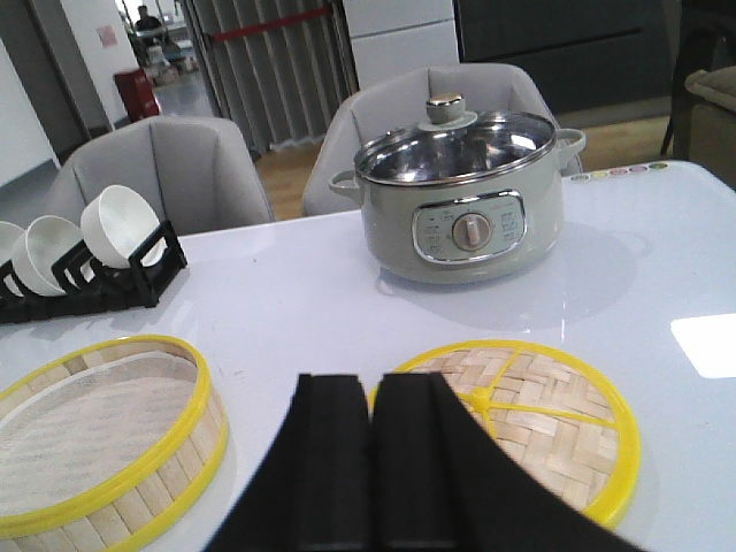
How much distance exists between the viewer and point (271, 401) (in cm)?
55.6

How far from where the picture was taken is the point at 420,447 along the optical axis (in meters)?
0.09

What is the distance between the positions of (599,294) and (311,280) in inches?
14.03

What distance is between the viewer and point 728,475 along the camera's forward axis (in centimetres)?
39.1

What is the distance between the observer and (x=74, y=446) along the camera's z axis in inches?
20.09

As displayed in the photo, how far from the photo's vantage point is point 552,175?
0.63m

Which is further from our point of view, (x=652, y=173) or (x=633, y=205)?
(x=652, y=173)

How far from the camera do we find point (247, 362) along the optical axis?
2.042 ft

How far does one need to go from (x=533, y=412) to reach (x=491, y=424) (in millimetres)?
34

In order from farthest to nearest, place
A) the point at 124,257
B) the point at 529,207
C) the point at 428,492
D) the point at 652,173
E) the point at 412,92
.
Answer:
the point at 412,92 > the point at 652,173 > the point at 124,257 > the point at 529,207 > the point at 428,492

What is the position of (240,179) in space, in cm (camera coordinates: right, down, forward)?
(-23.1, -15.5, 106.2)

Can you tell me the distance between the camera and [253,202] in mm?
1038

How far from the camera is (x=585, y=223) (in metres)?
0.74

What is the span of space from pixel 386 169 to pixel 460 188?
143 mm

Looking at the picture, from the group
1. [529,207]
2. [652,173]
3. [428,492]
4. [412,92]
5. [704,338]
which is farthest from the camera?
[412,92]

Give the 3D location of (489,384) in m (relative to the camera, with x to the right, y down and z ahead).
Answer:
(0.102, 0.099, 0.461)

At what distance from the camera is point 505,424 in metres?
0.42

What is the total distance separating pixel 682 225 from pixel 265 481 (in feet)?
2.40

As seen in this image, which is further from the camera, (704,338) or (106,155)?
(106,155)

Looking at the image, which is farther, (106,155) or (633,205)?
(106,155)

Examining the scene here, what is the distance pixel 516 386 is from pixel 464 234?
0.19 meters

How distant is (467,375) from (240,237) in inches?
21.99

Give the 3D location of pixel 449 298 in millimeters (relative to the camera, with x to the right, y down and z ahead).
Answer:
(98, 41, 652)
